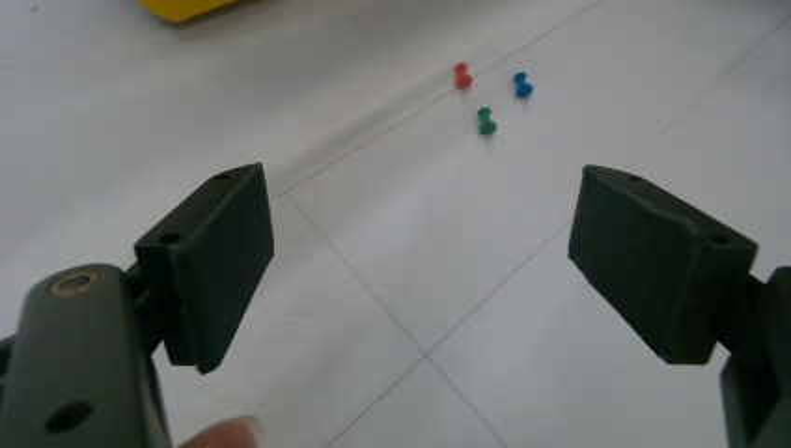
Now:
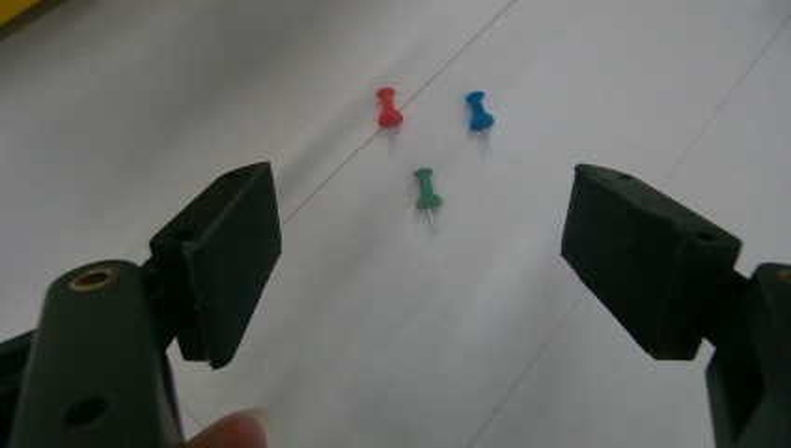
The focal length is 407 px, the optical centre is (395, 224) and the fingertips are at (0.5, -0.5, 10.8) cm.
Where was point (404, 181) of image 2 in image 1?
[469, 119]
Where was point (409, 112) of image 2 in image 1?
[476, 81]
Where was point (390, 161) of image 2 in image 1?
[460, 107]
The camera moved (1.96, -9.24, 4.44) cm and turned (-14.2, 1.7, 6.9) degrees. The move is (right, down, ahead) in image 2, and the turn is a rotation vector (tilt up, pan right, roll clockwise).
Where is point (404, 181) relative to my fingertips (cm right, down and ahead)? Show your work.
Match in image 1: (469, 119)
Lens distortion: small
Without the rotation = (469, 119) rotated by (14.2, -1.7, -6.9) degrees = (443, -6)
Shift in y = -6 − 181 = -187 px
Pixels from centre = -6 − 224 = -230 px
Depth = (focal length × move down − pixels from centre × move ahead) / shift = (407 × (-9.24) − (-230) × 4.44) / (-187) = (-3760.68 − (-1021.2)) / (-187) = -2739.48 / (-187) = 14.6 cm
Right of the camera = (x − centre x) × depth / focal length = (404 − 395) × 14.6 / 407 = 0.3 cm
Down from the camera = (y − centre y) × depth / focal length = (181 − 224) × 14.6 / 407 = -1.5 cm
Offset = (right, down, depth) − fingertips = (0.3, -1.5, 14.6) − (0.5, -0.5, 10.8) = (-0.2, -1.0, 3.8) cm
Between the fingers? no
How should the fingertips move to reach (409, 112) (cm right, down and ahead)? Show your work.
Match in image 1: (476, 81)
Lens distortion: small
Without the rotation = (476, 81) rotated by (14.2, -1.7, -6.9) degrees = (447, -54)
Shift in y = -54 − 112 = -166 px
Pixels from centre = -54 − 224 = -278 px
Depth = (focal length × move down − pixels from centre × move ahead) / shift = (407 × (-9.24) − (-278) × 4.44) / (-166) = (-3760.68 − (-1234.32)) / (-166) = -2526.36 / (-166) = 15.2 cm
Right of the camera = (x − centre x) × depth / focal length = (409 − 395) × 15.2 / 407 = 0.5 cm
Down from the camera = (y − centre y) × depth / focal length = (112 − 224) × 15.2 / 407 = -4.2 cm
Offset = (right, down, depth) − fingertips = (0.5, -4.2, 15.2) − (0.5, -0.5, 10.8) = (0.0, -3.7, 4.4) cm
Between the fingers? no
